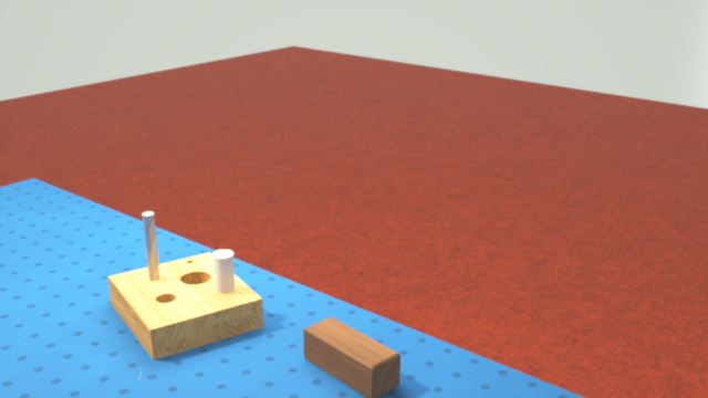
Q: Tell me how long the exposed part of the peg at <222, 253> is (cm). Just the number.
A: 3.4
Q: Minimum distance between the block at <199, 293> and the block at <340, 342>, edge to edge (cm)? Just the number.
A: 6.5
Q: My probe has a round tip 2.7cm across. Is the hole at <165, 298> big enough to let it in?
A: no
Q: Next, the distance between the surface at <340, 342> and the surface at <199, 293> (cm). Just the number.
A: 15.0
